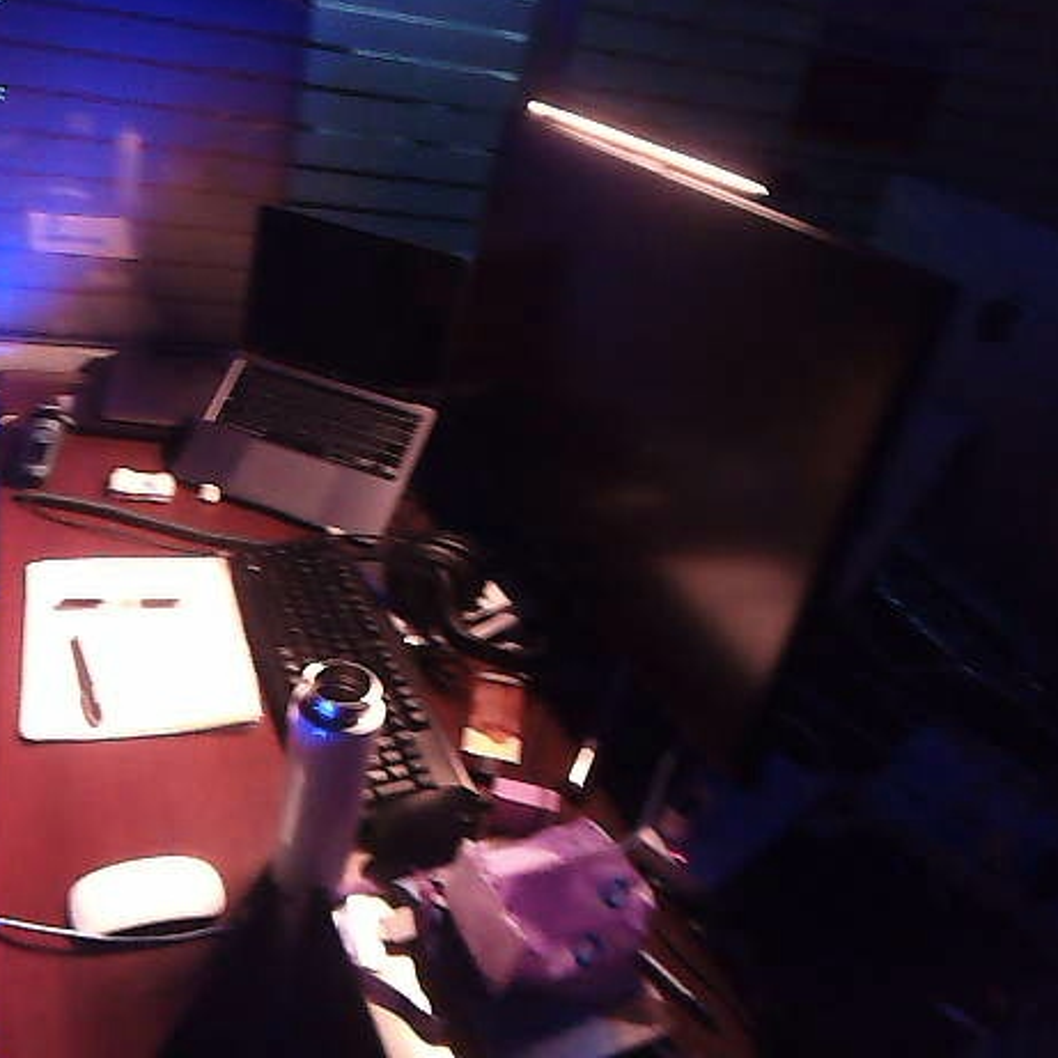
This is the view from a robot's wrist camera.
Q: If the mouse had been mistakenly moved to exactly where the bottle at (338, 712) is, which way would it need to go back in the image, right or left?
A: Left.
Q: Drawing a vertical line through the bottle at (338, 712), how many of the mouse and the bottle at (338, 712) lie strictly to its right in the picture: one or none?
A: None.
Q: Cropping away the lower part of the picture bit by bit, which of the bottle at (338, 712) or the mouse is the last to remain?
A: The bottle.
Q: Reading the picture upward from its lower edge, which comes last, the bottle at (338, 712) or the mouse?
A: The bottle.
